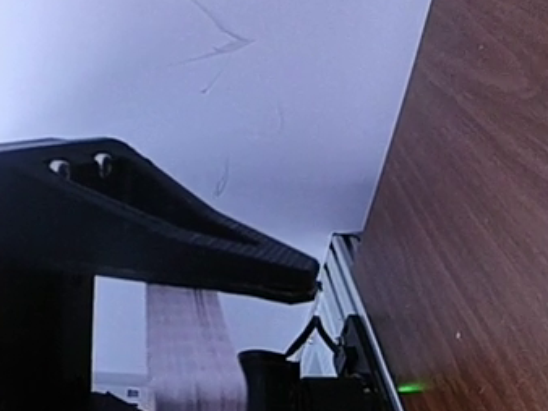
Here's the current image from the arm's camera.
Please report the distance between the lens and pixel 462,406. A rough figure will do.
roughly 34 cm
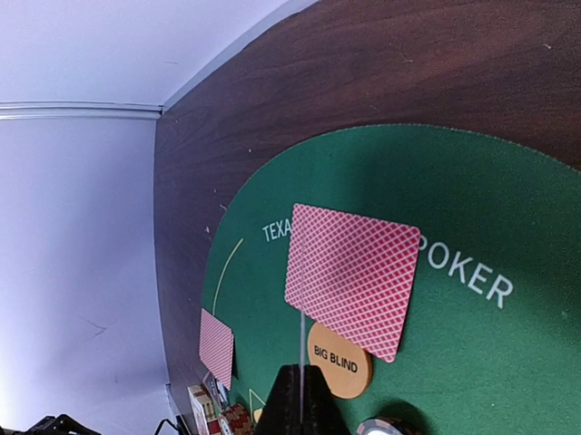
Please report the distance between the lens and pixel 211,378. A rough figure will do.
roughly 32 cm
